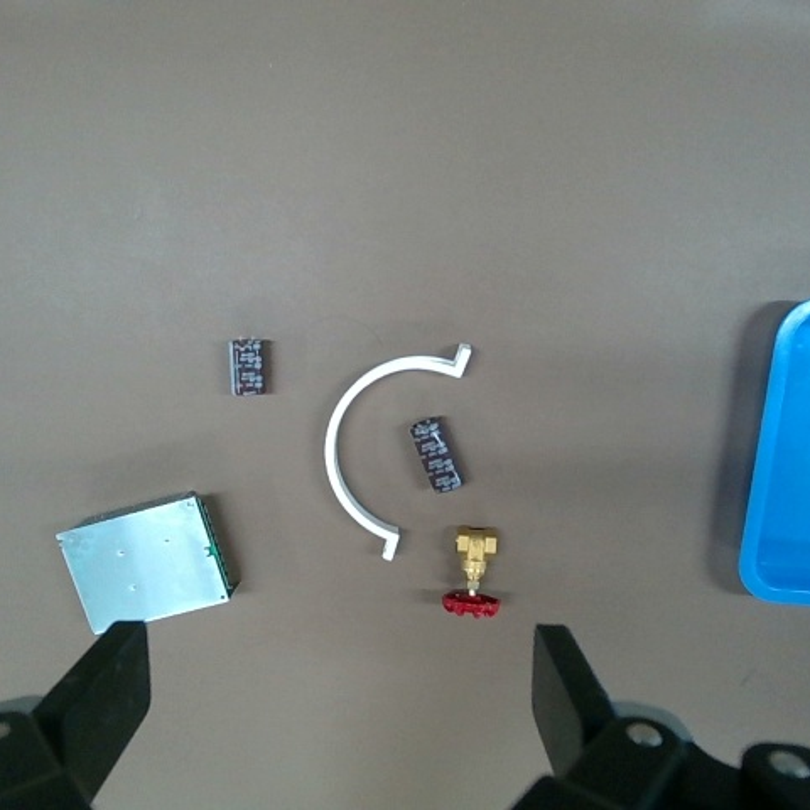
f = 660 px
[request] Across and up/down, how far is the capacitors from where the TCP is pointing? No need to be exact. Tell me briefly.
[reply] 10cm left and 7cm up, then it's aligned.
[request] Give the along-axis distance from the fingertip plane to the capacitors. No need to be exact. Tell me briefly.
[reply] Estimated 40cm.
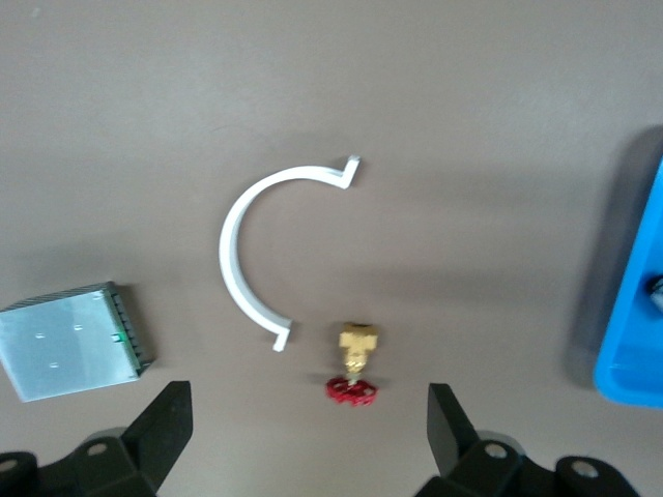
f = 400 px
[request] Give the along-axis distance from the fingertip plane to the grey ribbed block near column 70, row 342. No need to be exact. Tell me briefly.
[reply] Estimated 22cm.
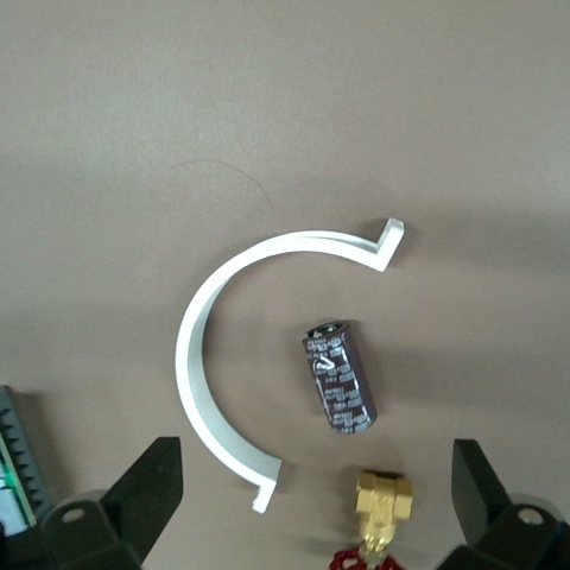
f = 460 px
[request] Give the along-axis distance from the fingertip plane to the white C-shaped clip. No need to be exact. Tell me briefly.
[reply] Estimated 11cm.
